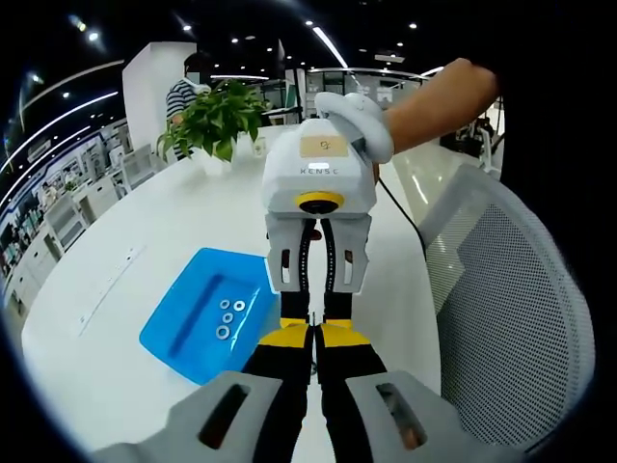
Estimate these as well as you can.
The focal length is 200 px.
Q: Do you have the container in sight?
A: yes
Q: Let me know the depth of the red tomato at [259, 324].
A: red tomato not visible
